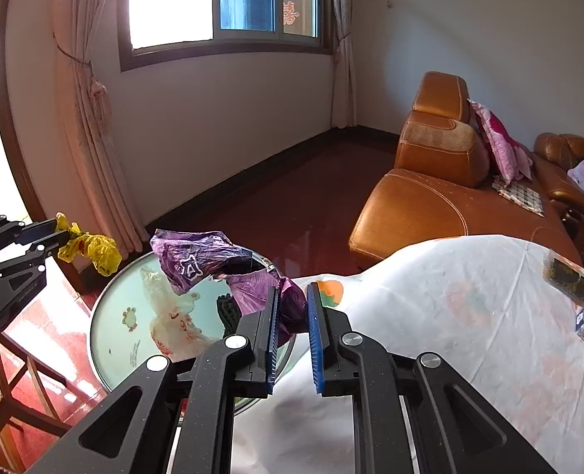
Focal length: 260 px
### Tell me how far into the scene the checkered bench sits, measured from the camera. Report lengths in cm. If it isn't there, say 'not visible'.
not visible

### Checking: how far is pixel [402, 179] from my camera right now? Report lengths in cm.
88.3

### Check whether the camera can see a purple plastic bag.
Yes

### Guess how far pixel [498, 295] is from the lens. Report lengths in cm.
21.7

